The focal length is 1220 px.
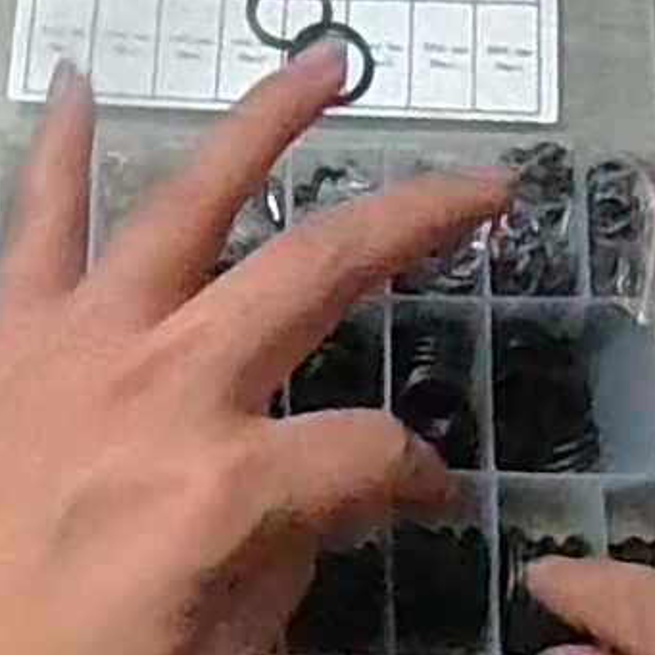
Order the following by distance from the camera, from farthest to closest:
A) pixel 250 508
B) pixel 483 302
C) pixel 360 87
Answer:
pixel 360 87
pixel 483 302
pixel 250 508

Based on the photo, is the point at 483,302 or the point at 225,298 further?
the point at 483,302

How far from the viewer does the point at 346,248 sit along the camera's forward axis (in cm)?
22.3

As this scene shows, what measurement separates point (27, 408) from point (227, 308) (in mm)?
40

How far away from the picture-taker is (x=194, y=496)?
0.656 ft

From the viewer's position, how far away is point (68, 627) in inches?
7.73

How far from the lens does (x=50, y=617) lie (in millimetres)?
196

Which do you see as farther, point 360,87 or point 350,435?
point 360,87

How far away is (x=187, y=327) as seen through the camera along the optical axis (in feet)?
0.708

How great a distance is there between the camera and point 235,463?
0.675ft

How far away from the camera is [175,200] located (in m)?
0.227

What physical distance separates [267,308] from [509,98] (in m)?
0.149

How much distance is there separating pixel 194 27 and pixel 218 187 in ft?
0.416

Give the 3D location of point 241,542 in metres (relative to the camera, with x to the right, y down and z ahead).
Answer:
(-0.015, 0.037, 0.204)

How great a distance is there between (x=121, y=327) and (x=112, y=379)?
1.1 centimetres

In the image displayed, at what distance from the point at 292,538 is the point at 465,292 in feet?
0.322

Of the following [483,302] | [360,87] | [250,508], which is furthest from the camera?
[360,87]

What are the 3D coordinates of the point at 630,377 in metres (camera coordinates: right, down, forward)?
(0.072, 0.012, 0.296)

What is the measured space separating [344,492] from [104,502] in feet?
0.147

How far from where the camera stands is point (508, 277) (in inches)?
11.70

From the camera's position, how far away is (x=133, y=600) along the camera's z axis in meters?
0.198

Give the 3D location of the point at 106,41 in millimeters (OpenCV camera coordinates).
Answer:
(-61, -79, 339)
